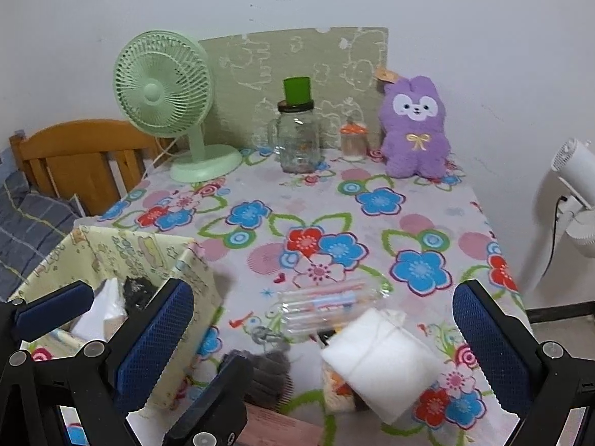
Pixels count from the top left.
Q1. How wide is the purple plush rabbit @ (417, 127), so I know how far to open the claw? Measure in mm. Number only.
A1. 126

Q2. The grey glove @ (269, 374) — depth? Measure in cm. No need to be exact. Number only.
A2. 23

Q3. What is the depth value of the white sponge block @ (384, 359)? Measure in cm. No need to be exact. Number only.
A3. 22

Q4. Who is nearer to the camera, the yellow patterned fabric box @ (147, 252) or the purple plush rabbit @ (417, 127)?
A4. yellow patterned fabric box

